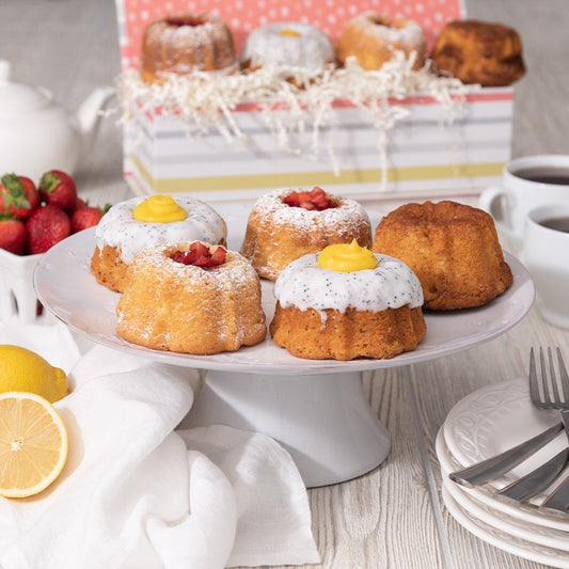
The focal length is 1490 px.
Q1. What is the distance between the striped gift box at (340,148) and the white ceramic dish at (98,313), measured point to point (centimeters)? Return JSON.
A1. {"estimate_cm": 54.8}

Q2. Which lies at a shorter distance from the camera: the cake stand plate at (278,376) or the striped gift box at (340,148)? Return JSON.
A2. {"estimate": "cake stand plate"}

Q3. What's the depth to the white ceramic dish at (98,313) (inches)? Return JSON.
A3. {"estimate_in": 35.1}

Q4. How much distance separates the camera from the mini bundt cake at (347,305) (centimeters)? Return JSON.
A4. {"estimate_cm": 84.3}

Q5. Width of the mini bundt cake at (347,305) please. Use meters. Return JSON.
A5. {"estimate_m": 0.081}

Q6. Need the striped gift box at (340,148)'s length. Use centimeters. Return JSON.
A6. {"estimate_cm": 36.1}

